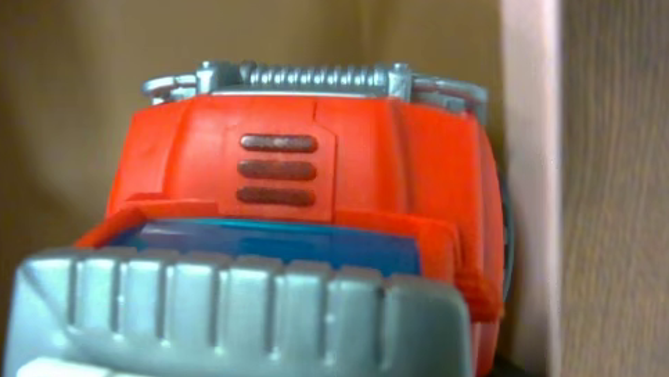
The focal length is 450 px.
Input: Depth reading at the spot at pixel (222, 22), in metres?
Output: 0.153
Input: i need the depth for the spot at pixel (220, 25)
Answer in metres.
Output: 0.153
Input: How far from the camera would you say the spot at pixel (579, 136) is, in metres?
Output: 0.189
Input: How far apart are the spot at pixel (579, 136) and the spot at pixel (605, 4) in real space, point to point, in metres?
Output: 0.050
Input: What depth would a depth sensor at the camera report for the spot at pixel (605, 4), in metres?
Output: 0.181
Input: Could you check if the spot at pixel (668, 355) is closer to the camera than 0.4 meters? (Y/N)
Output: Y.
Input: How far is the spot at pixel (238, 17) from me, looking through this camera, in metres?
Output: 0.154
